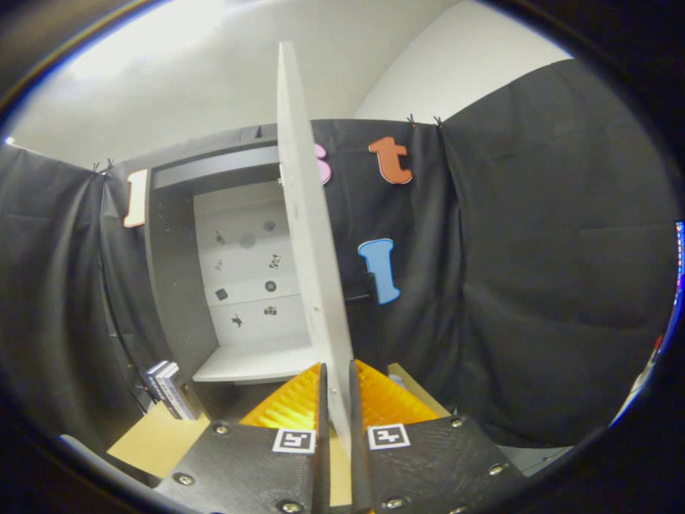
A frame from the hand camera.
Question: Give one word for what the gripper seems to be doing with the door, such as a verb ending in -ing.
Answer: Gripping

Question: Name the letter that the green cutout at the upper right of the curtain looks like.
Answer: The cutout at the upper right is orange-brown rather than green, and it looks like a letter t.

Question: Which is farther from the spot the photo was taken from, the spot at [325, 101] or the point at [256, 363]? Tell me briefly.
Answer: Looks like the spot at [325, 101].

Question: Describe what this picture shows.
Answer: A gripper with orange fingers is at the edge of a pale door on an open cabinet, with black curtains and colourful letter cutouts behind it.

